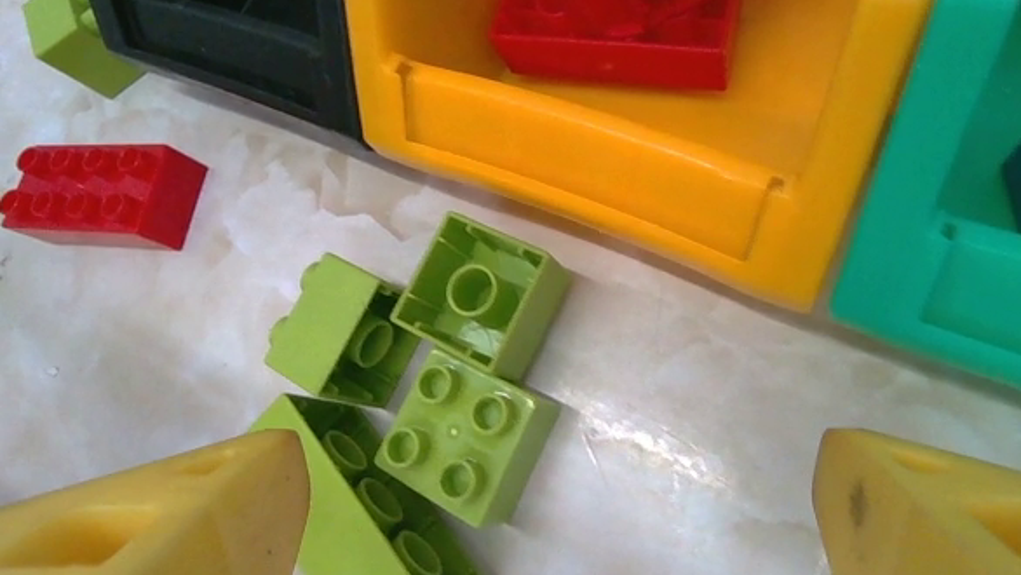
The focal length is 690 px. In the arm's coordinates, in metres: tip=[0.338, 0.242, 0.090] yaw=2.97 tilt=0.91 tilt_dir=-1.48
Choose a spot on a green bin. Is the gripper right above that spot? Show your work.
Green bin: pixel (950, 286)
Going straight down, the gripper lands at: (663, 484)
Error right in the picture ≈ 0.061 m
Error up in the picture ≈ 0.031 m
Picture right, in the arm's axes = (cos(yaw), sin(yaw)) = (cos(2.97), sin(2.97)) = (-0.985, 0.171)
Picture up, in the arm's axes = (-sin(yaw), cos(yaw)) = (-0.171, -0.985)
Move = error right × picture right + error up × picture up = 0.061 × (-0.985, 0.171) + 0.031 × (-0.171, -0.985) = (-0.065, -0.020) m
Goal = tip + move = (0.338, 0.242) + (-0.065, -0.020) = (0.273, 0.222) m
Distance to move = √((-0.065)² + (-0.020)²) = 0.068 m
Lined up (within 0.02 m)? 0.068 ≥ 0.02, so no
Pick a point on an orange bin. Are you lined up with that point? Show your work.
Orange bin: pixel (575, 173)
Going straight down, the gripper lands at: (663, 484)
Error right in the picture ≈ -0.009 m
Error up in the picture ≈ 0.064 m
Picture right, in the arm's axes = (cos(yaw), sin(yaw)) = (cos(2.97), sin(2.97)) = (-0.985, 0.171)
Picture up, in the arm's axes = (-sin(yaw), cos(yaw)) = (-0.171, -0.985)
Move = error right × picture right + error up × picture up = -0.009 × (-0.985, 0.171) + 0.064 × (-0.171, -0.985) = (-0.002, -0.065) m
Goal = tip + move = (0.338, 0.242) + (-0.002, -0.065) = (0.336, 0.177) m
Distance to move = √((-0.002)² + (-0.065)²) = 0.065 m
Lined up (within 0.02 m)? 0.065 ≥ 0.02, so no
